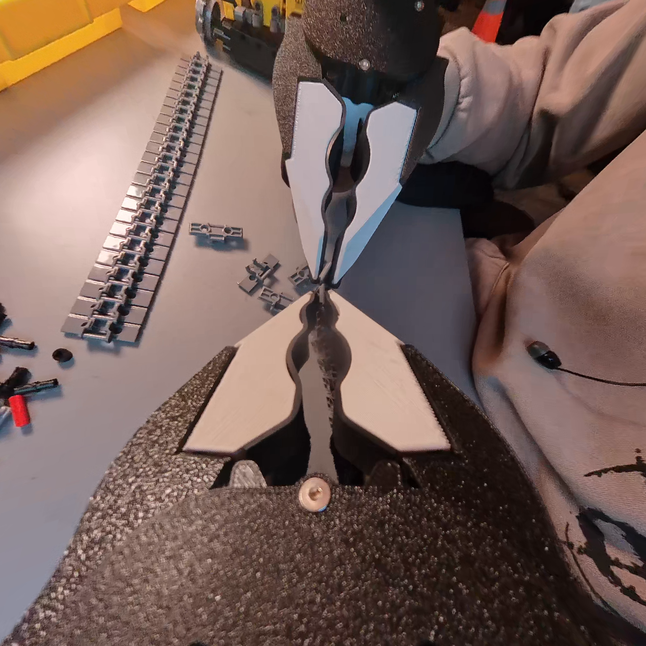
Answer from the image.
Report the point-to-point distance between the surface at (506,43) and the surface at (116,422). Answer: Approximately 3.826m
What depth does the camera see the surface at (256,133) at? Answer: Approximately 0.266m
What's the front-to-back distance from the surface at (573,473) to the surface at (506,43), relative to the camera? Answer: Approximately 2.245m
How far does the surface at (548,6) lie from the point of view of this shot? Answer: Approximately 2.214m
